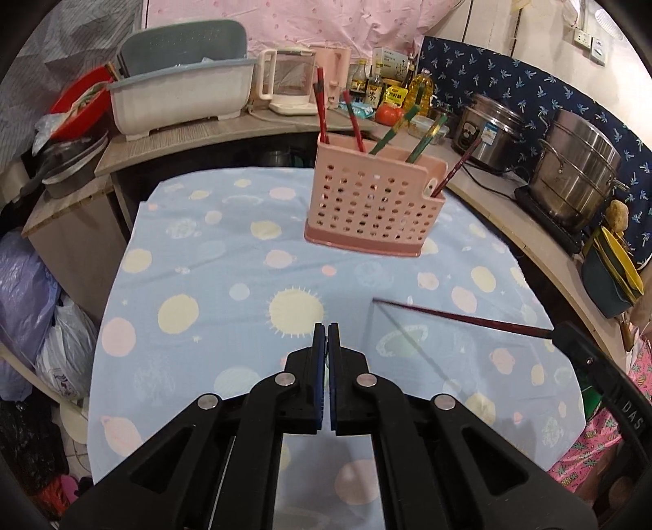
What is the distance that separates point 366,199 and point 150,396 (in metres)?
0.335

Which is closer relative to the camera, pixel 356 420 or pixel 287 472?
pixel 356 420

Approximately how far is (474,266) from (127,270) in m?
0.546

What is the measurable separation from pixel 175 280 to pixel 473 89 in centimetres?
133.5

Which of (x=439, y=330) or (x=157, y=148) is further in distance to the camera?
(x=157, y=148)

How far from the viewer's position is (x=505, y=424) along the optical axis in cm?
19.8

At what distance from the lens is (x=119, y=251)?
551mm

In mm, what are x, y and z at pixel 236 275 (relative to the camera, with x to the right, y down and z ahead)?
(-113, 13, 299)

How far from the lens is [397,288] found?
328 mm

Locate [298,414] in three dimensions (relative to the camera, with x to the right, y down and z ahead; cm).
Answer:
(-0.9, 4.5, 6.6)

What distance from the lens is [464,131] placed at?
2.315ft

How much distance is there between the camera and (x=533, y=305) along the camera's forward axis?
0.349 meters

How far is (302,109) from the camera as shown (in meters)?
0.643

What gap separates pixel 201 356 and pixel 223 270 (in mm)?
118

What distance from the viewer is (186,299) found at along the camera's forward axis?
10.28 inches

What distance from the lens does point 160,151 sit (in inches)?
16.56

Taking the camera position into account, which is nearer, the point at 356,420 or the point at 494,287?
the point at 356,420

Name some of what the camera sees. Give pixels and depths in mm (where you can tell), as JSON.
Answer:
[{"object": "pink perforated utensil holder", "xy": [371, 204], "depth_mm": 314}, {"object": "rice cooker", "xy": [489, 130], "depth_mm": 633}, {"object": "dish rack", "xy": [183, 93], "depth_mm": 433}, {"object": "dark red chopstick", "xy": [461, 317]}, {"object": "blue spotted tablecloth", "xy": [228, 285], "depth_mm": 286}, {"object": "kettle", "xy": [287, 79], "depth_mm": 715}]
